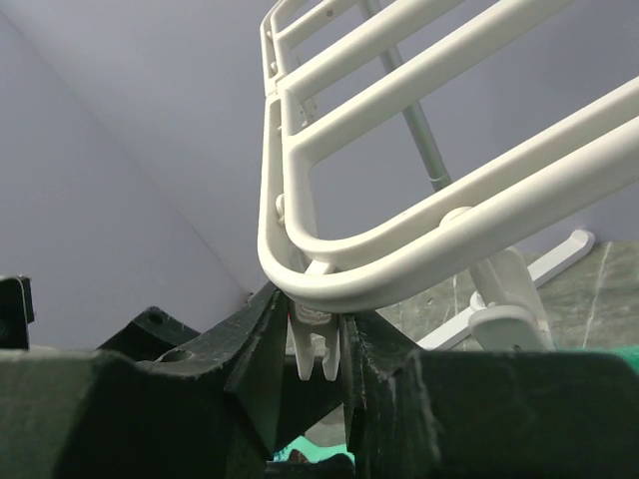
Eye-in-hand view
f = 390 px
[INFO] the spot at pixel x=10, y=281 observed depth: 16.8 cm
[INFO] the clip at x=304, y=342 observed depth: 13.6 cm
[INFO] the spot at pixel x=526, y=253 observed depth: 66.3 cm
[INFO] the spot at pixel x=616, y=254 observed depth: 57.2 cm
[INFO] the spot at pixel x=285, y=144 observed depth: 16.8 cm
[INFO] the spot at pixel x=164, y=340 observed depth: 19.4 cm
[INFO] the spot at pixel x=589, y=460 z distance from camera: 2.8 cm
